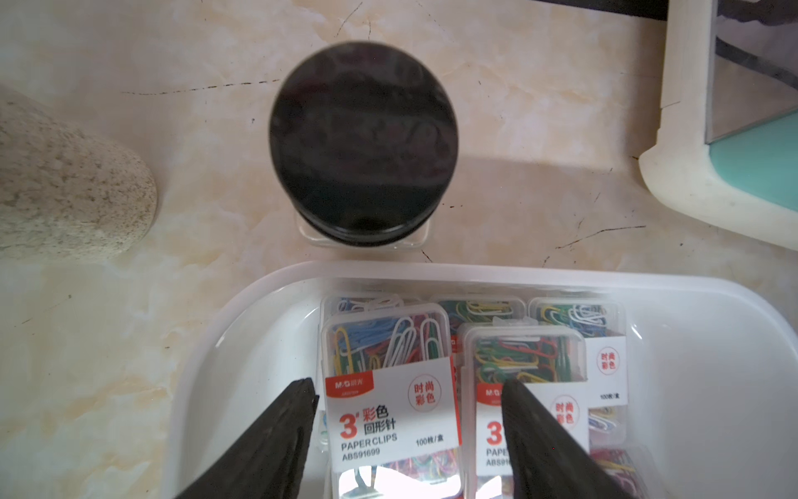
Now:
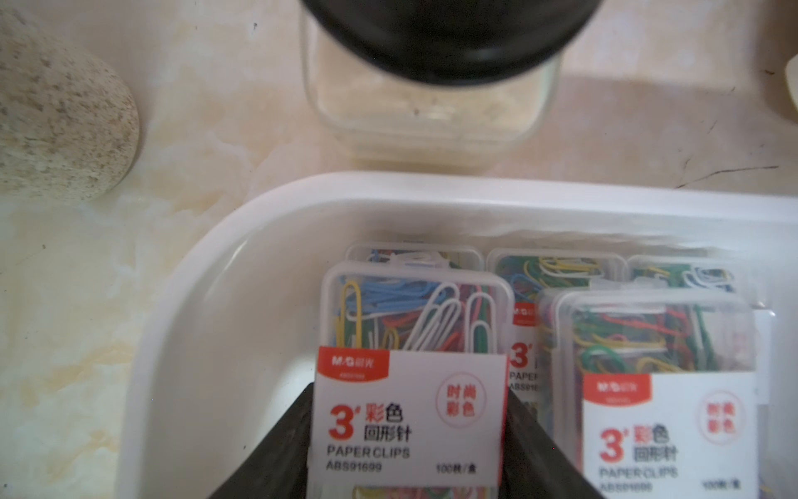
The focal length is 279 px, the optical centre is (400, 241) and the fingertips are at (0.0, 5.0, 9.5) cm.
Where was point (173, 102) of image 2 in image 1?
[185, 179]
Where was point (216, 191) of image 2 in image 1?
[217, 249]
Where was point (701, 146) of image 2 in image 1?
[590, 211]
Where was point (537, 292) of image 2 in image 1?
[458, 326]
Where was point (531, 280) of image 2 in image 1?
[460, 317]
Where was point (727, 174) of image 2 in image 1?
[609, 232]
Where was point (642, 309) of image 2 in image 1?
[525, 339]
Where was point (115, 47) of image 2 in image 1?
[139, 136]
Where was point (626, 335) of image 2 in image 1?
[512, 357]
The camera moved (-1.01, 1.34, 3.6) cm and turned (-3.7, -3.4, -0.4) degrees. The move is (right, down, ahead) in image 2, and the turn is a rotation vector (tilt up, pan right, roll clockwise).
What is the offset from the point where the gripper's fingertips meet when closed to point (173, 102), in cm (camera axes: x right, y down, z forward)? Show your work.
In image 1: (185, 179)
Lens distortion: small
Without the rotation = (185, 179) rotated by (3.7, 3.4, 0.4) degrees = (208, 161)
Disparity in y = 161 - 102 = 59 px
Pixels from centre = 161 - 241 = -80 px
Depth = (focal length * move down - pixels from centre * move ahead) / disparity = (279 * 1.34 - (-80) * 3.6) / 59 = (373.86 - (-288)) / 59 = 661.86 / 59 = 11.2 cm
Right of the camera ≈ -9.2 cm
Down from the camera ≈ -5.2 cm
From the fingertips = (right, down, depth) - fingertips = (-9.2, -5.2, 11.2) - (0.0, 5.0, 9.5) = (-9.2, -10.2, 1.7) cm
Would the fingertips close on that exact spot? no
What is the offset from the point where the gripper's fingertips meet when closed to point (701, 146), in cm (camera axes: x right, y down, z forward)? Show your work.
In image 1: (590, 211)
Lens distortion: small
Without the rotation = (590, 211) rotated by (3.7, 3.4, 0.4) degrees = (618, 192)
Disparity in x = 618 - 701 = -83 px
Pixels from centre = 618 - 400 = 218 px
Depth = (focal length * move right - pixels from centre * move ahead) / disparity = (279 * (-1.01) - 218 * 3.6) / (-83) = (-281.79 - 784.8) / (-83) = -1066.59 / (-83) = 12.9 cm
Right of the camera ≈ 13.9 cm
Down from the camera ≈ -4.1 cm
From the fingertips = (right, down, depth) - fingertips = (13.9, -4.1, 12.9) - (0.0, 5.0, 9.5) = (13.9, -9.1, 3.4) cm
Would the fingertips close on that exact spot? no
